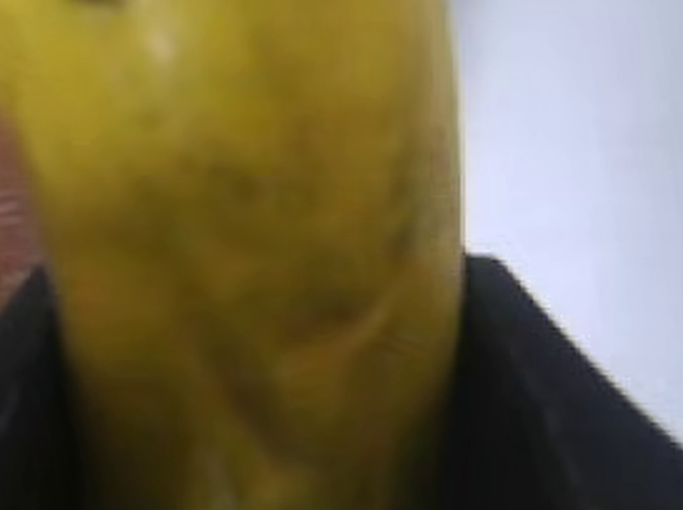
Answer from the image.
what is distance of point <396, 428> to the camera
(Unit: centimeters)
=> about 10.0 centimetres
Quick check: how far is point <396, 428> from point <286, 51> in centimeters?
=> about 3.4 centimetres
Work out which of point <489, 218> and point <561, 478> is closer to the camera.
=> point <561, 478>
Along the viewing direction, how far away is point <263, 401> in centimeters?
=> about 9.3 centimetres
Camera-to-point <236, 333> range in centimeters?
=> about 9.0 centimetres
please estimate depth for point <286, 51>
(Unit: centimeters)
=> about 8.1 centimetres
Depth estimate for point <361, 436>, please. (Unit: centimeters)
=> about 9.7 centimetres
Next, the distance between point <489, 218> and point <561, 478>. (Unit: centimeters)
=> about 16.6 centimetres
